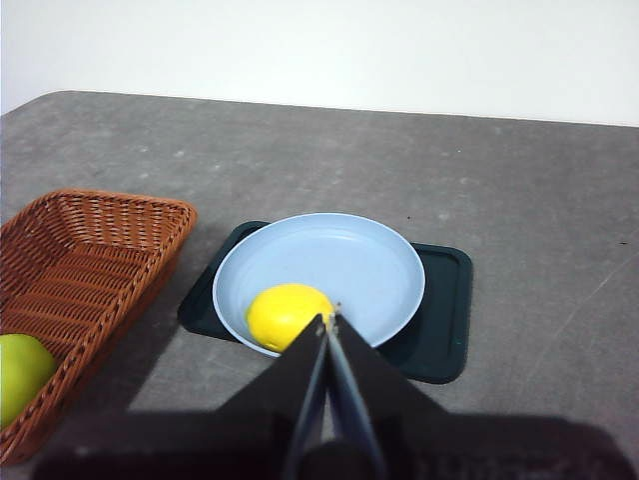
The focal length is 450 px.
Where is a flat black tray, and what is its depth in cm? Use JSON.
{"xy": [444, 300], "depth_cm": 42.7}
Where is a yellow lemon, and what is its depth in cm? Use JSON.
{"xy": [285, 314], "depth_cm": 35.6}
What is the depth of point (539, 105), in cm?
69.4
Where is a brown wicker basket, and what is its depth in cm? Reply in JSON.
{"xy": [90, 260], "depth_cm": 48.9}
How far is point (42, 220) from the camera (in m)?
0.480
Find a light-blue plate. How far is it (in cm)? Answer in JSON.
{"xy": [349, 260], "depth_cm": 46.8}
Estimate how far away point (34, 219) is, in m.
0.472
